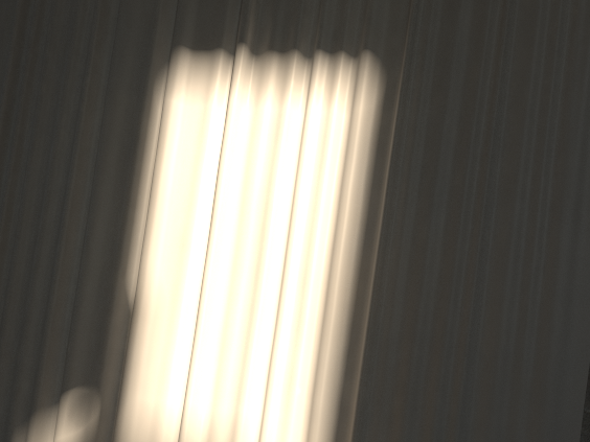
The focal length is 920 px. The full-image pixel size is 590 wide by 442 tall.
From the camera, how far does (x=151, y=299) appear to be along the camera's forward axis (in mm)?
7486

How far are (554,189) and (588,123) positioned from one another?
52 cm

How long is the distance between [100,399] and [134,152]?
80.9 inches

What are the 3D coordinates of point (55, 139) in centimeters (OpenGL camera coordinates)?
(-202, 67, -811)

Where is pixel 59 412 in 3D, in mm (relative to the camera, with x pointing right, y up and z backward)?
(-1945, -1558, -7458)

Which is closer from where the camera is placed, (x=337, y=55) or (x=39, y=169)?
(x=337, y=55)

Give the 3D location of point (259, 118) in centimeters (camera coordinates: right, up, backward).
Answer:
(-28, 79, -758)

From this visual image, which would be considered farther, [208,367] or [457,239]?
[208,367]

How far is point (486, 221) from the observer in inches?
268

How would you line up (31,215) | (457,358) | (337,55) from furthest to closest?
1. (31,215)
2. (337,55)
3. (457,358)

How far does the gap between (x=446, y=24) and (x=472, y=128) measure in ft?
2.81

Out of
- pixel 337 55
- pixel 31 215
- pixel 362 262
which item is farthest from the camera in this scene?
pixel 31 215

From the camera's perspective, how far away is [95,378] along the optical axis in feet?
24.4

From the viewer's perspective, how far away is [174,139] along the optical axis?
25.5ft

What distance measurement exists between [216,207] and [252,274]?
607 millimetres

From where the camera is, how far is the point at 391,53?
7.40 metres

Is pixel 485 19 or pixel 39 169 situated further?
pixel 39 169

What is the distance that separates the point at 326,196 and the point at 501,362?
186 centimetres

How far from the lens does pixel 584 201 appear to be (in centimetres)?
665

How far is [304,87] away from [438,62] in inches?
42.2

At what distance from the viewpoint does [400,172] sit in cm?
714

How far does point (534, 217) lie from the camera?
6.70 meters

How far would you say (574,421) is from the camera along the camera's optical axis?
628 cm
